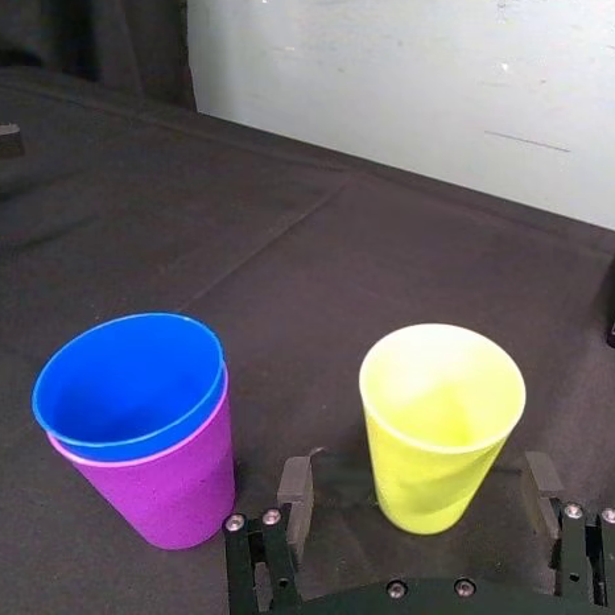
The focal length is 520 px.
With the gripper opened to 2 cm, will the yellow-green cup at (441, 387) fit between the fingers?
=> No.
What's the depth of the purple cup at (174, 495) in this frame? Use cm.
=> 19.1 cm.
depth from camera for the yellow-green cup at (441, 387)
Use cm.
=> 23.6 cm.
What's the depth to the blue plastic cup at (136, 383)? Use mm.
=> 220 mm.
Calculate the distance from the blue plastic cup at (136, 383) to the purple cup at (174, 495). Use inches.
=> 2.2 in.
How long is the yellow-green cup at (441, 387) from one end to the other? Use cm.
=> 8.5 cm.
